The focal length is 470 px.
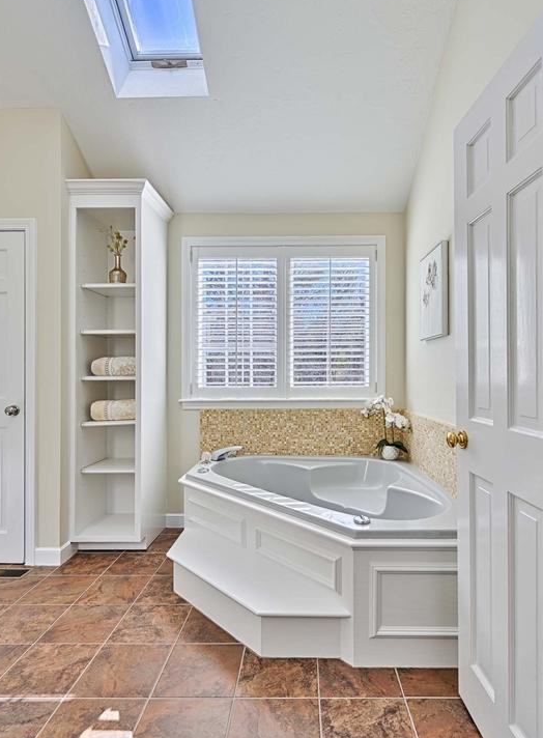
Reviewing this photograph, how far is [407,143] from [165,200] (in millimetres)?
1720

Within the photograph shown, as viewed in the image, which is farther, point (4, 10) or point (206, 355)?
point (206, 355)

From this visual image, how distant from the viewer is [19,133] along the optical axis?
113 inches

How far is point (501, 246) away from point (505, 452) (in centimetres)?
59

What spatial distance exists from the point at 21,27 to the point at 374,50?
190cm

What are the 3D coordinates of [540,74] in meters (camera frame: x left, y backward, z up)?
(-0.67, -1.17, 0.73)

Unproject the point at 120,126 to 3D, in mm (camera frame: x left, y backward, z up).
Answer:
(952, -2931, 1528)

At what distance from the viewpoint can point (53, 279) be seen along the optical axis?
2894mm

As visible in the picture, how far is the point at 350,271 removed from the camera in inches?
139

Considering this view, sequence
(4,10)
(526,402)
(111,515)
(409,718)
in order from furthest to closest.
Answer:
1. (111,515)
2. (4,10)
3. (409,718)
4. (526,402)

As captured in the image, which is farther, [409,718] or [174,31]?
[174,31]

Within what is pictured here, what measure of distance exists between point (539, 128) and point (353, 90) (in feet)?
5.99

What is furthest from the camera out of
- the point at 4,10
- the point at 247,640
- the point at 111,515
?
the point at 111,515

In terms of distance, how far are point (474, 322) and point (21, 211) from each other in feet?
8.96

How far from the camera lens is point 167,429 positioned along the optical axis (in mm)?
3539

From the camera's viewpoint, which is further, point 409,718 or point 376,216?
point 376,216

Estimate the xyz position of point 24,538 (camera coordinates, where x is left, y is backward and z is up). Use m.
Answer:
(1.54, -2.89, -1.05)

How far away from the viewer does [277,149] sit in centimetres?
305

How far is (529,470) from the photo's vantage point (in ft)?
3.97

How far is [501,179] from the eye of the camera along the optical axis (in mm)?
1359

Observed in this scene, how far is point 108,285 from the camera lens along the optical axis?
3076 millimetres

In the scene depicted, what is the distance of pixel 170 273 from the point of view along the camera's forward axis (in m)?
3.56

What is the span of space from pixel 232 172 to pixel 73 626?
2.82 m
